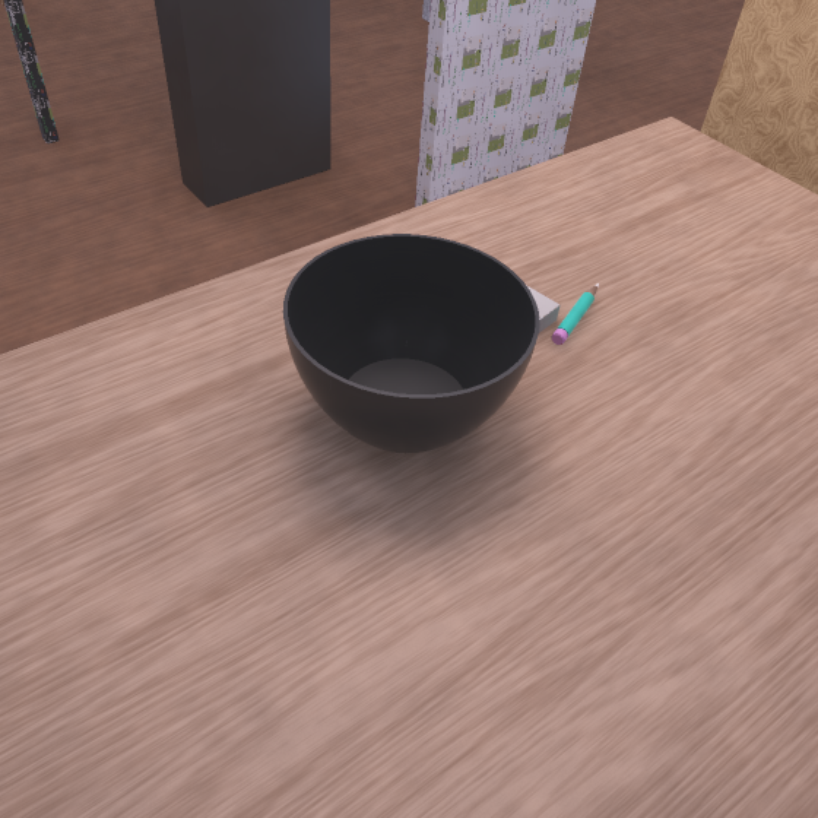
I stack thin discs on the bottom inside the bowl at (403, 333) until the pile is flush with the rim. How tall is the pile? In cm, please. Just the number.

8.8

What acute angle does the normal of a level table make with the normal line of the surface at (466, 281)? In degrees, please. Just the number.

78

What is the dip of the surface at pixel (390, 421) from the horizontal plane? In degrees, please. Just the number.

78

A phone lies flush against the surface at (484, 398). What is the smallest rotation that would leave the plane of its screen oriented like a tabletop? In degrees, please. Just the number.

85

